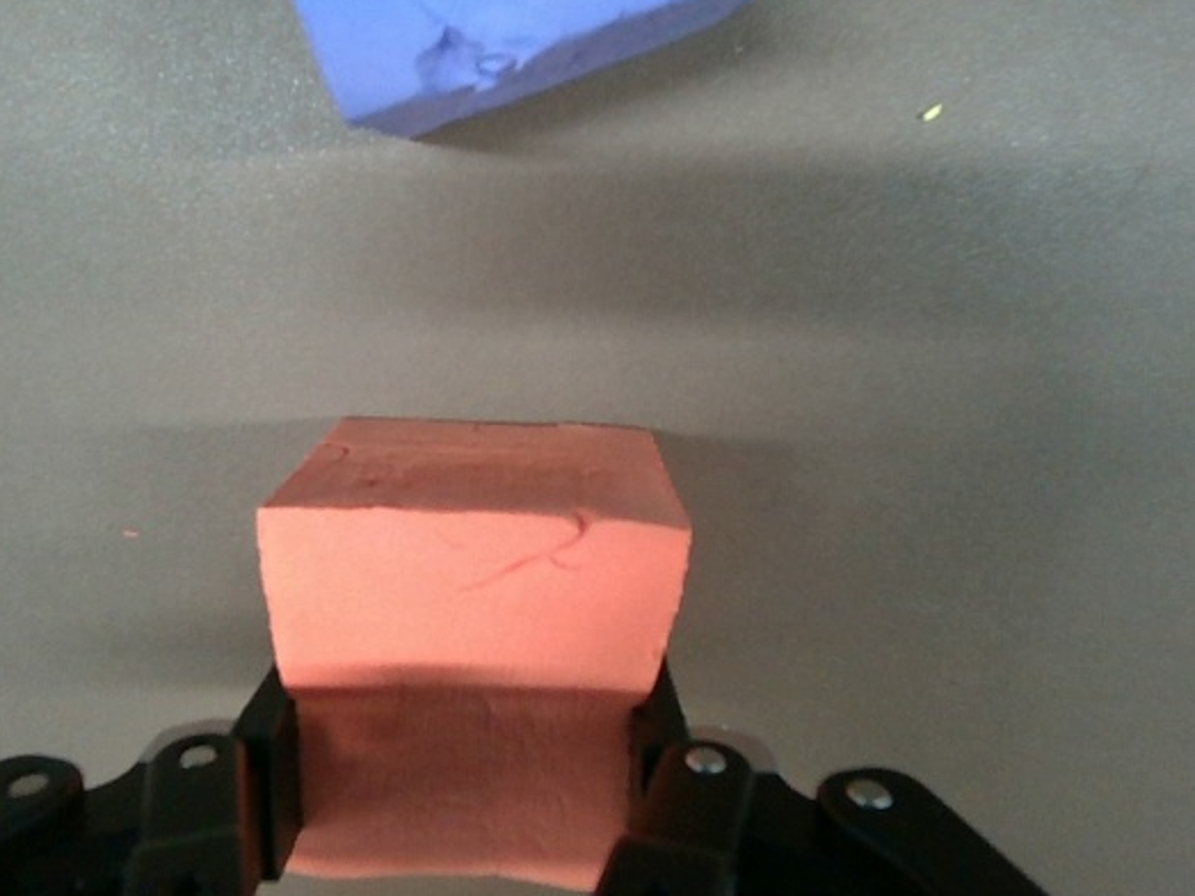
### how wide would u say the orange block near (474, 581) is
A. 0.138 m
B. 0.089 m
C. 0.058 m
C

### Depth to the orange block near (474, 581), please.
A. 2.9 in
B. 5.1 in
B

